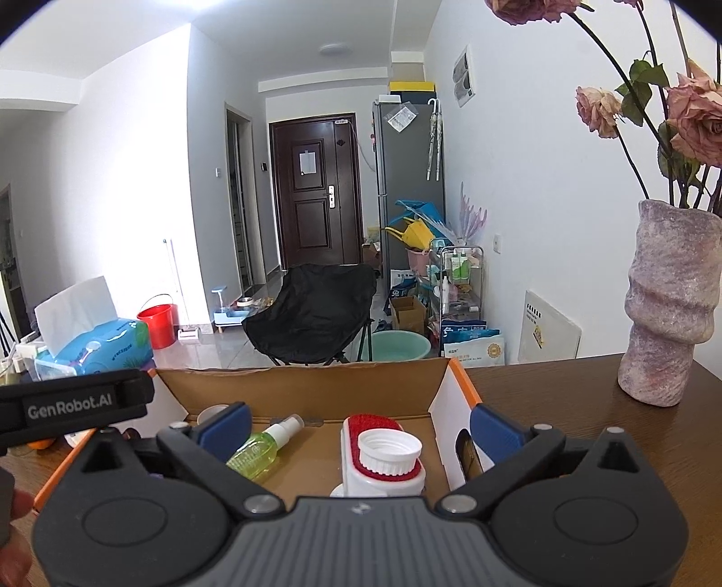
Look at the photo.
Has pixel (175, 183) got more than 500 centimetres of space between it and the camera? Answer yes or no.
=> no
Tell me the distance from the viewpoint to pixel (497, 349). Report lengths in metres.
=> 1.491 metres
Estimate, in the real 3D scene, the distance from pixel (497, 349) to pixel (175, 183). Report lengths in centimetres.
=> 250.2 centimetres
